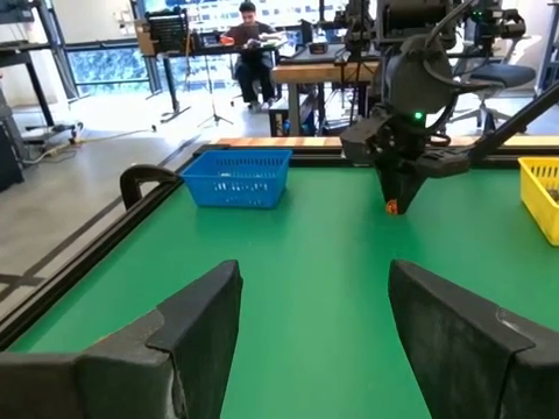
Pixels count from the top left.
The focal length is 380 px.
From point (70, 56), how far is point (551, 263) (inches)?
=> About 209.1 inches apart.
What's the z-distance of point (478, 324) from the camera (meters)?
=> Depth: 0.067 meters.
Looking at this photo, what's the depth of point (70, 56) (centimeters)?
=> Looks like 450.0 centimeters.
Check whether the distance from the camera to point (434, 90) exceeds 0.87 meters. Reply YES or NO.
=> NO.
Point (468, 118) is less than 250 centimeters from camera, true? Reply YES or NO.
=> NO.
